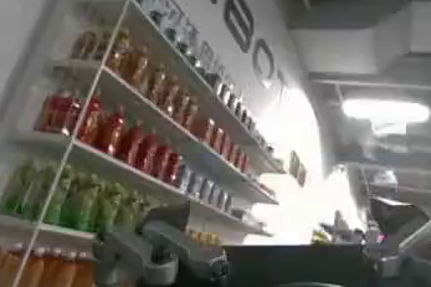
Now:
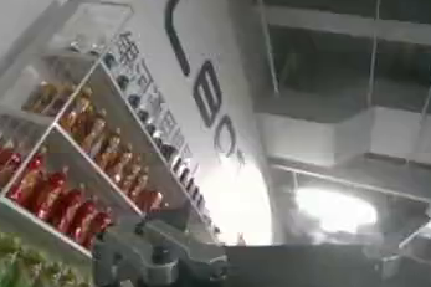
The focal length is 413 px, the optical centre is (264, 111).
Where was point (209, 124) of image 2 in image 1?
[245, 49]
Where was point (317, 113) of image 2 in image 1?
[352, 20]
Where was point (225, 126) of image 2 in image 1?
[261, 48]
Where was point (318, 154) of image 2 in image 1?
[358, 62]
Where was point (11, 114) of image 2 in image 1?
[62, 65]
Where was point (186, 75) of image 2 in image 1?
[214, 2]
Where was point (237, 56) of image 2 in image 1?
out of view
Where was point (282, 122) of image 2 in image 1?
[318, 35]
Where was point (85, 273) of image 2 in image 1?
[159, 200]
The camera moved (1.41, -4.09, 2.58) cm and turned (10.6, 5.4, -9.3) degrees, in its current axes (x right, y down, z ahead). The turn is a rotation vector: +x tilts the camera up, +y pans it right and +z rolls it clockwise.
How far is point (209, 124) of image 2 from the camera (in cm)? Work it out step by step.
In image 1: (245, 49)
Lens distortion: small
Corrected for the turn = (245, 49) rotated by (-10.6, -5.4, 9.3) degrees = (210, 120)
Shift in y = 120 - 124 = -4 px, too small to triangulate
Depth by eye ≈ 386.1 cm
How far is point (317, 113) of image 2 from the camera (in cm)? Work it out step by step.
In image 1: (352, 20)
Lens distortion: small
Corrected for the turn = (352, 20) rotated by (-10.6, -5.4, 9.3) degrees = (318, 110)
Shift in y = 110 - 113 = -3 px, too small to triangulate
Depth by eye ≈ 491.7 cm
